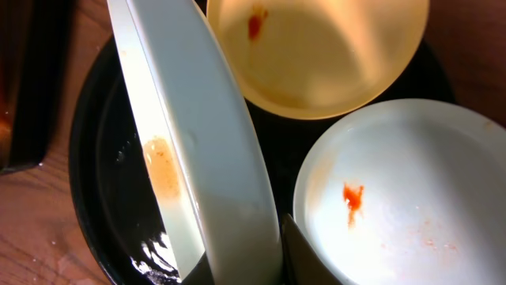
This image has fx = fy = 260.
**Question:** Is the yellow plate near (x=317, y=55) to the right of the round tray near (x=90, y=165) or to the left of it, in the image?
[a] left
[b] right
**Answer:** b

**Question:** If the gripper travels 30 cm the way it's pointing, do its fingertips stop short of the point level with the yellow plate near (x=317, y=55)?
[a] No
[b] Yes
**Answer:** a

**Question:** Would the fingertips end up beyond the round tray near (x=90, y=165) if the gripper moved forward exactly 11 cm?
[a] No
[b] Yes
**Answer:** a

